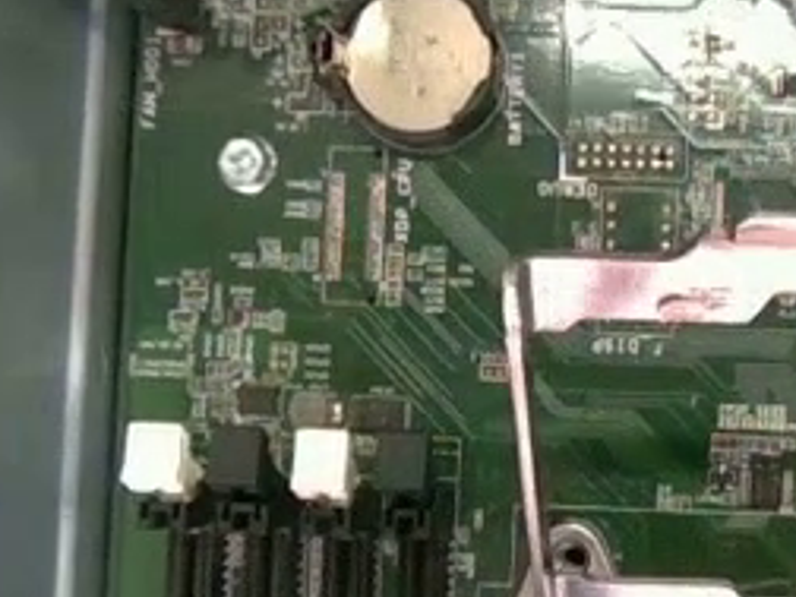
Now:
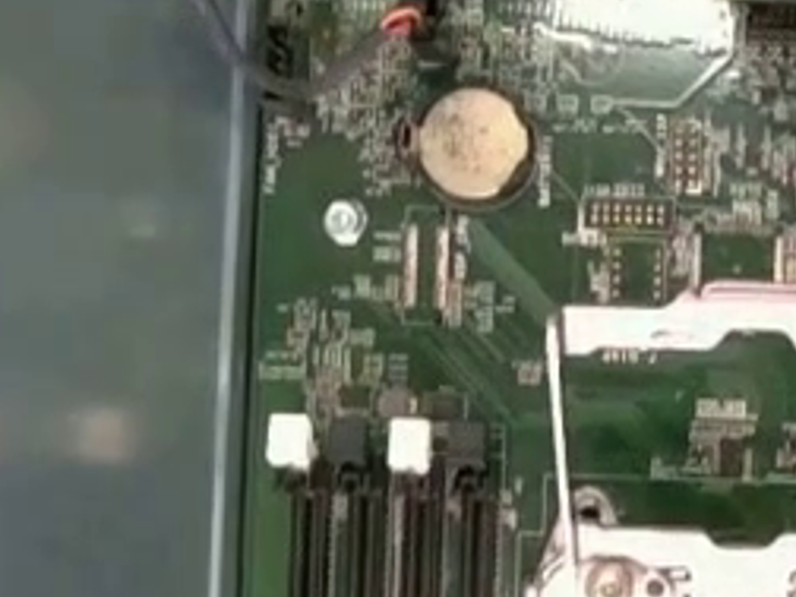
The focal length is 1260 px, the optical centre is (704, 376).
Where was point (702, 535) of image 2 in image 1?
[728, 588]
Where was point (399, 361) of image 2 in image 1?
[319, 353]
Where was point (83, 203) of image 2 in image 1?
out of view
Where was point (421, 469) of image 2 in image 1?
[339, 497]
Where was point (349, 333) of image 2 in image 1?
[251, 315]
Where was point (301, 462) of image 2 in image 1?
[173, 487]
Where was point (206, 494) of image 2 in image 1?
[50, 532]
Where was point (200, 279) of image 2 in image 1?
[36, 236]
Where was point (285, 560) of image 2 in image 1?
out of view
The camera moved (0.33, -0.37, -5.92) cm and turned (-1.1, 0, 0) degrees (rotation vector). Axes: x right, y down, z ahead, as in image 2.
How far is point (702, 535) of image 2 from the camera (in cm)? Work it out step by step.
Same point in image 1: (728, 588)
Lens distortion: small
Without the rotation = (728, 588) rotated by (1.1, 0, 0) degrees = (728, 563)
Parallax in y = 563 − 535 = 28 px
Pixels from centre = 563 − 376 = 187 px
Depth = (focal length × move down − pixels from centre × move ahead) / parallax = (1260 × (-0.37) − 187 × (-5.92)) / 28 = (-466.2 − (-1107.04)) / 28 = 640.84 / 28 = 22.9 cm
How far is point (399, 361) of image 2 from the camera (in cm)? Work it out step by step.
Same point in image 1: (319, 353)
Lens distortion: small
Without the rotation = (319, 353) rotated by (1.1, 0, 0) degrees = (319, 329)
Parallax in x = 319 − 399 = -80 px
Pixels from centre = 319 − 704 = -385 px
Depth = (focal length × move right − pixels from centre × move ahead) / parallax = (1260 × 0.33 − (-385) × (-5.92)) / (-80) = (415.8 − 2279.2) / (-80) = -1863.4 / (-80) = 23.3 cm
